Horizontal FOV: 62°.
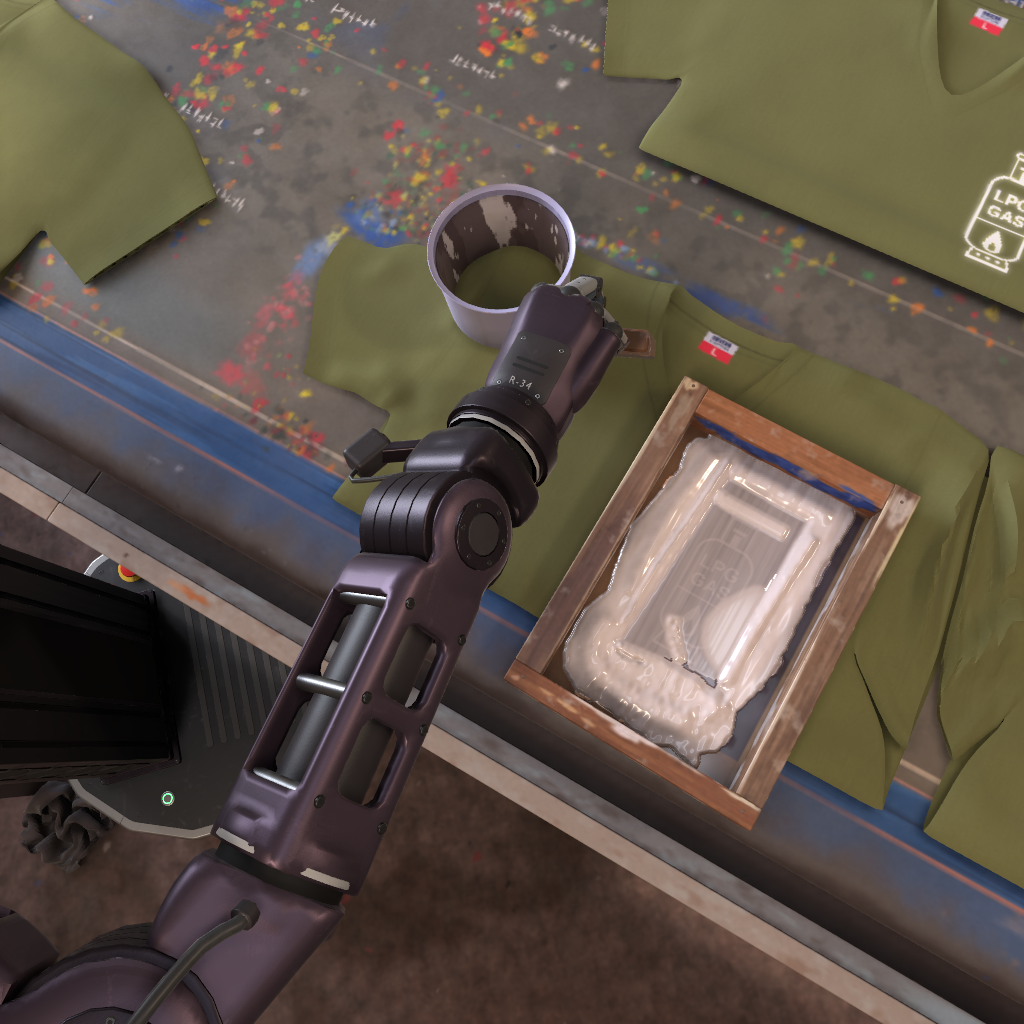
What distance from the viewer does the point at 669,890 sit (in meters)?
0.696

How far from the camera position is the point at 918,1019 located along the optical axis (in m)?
0.661

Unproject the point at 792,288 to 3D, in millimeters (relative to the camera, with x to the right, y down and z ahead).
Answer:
(263, -210, 792)

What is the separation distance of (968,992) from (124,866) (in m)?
1.357

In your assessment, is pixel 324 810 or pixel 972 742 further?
pixel 972 742

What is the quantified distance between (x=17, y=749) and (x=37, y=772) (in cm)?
11.2

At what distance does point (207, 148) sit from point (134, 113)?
0.091 meters

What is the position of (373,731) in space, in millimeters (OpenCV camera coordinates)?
(-64, 101, 389)

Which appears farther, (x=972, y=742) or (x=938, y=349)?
(x=938, y=349)

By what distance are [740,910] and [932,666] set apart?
0.830ft

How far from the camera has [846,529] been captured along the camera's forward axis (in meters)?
0.716

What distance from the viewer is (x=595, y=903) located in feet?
4.722

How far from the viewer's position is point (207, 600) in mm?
784

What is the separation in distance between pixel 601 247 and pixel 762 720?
0.459 metres

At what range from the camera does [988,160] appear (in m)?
0.807

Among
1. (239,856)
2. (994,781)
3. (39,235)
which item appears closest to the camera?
(239,856)

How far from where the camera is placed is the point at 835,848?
661 millimetres

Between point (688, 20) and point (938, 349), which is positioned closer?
point (938, 349)

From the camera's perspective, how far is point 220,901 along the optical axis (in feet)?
1.121

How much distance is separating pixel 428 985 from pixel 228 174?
4.197 feet

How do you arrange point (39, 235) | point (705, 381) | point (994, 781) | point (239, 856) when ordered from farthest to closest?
point (39, 235)
point (705, 381)
point (994, 781)
point (239, 856)

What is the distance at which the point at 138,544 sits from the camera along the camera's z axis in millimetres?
807

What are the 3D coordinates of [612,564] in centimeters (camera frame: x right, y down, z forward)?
(8.6, 4.5, 72.3)
